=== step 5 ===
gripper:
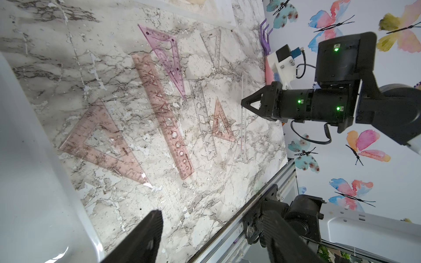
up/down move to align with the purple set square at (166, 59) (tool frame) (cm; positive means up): 8.1
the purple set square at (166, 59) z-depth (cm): 26.4
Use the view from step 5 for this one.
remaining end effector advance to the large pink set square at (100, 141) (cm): 10.5
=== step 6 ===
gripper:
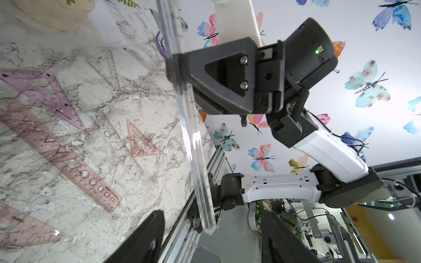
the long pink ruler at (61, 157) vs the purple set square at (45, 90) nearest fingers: long pink ruler
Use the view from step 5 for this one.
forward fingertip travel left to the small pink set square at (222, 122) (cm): 26.4
